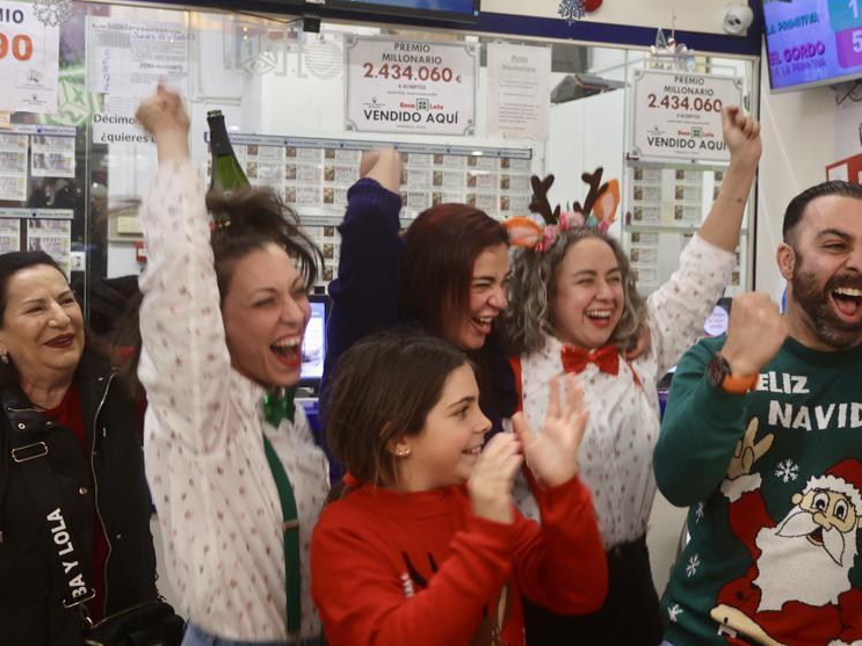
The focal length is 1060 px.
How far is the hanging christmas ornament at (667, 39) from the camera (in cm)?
467.6
